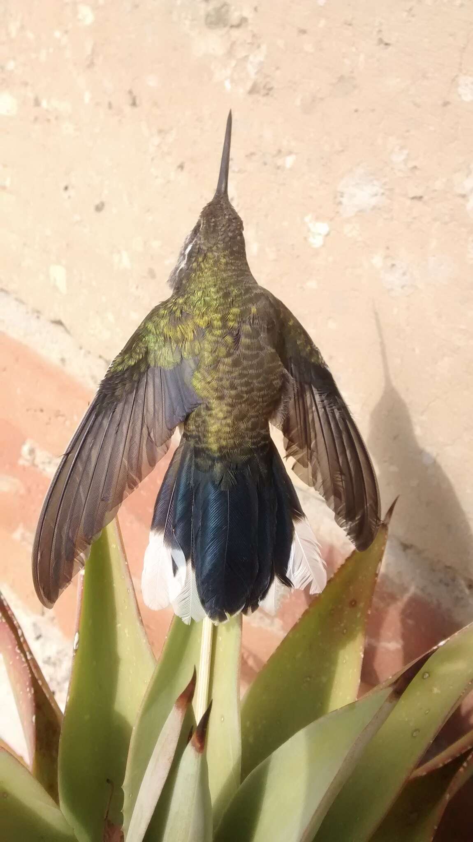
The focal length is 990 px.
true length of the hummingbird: 11.7 centimeters
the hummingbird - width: 6.8 centimeters
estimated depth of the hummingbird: 22.6 centimeters
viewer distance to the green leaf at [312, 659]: 26.7 centimeters
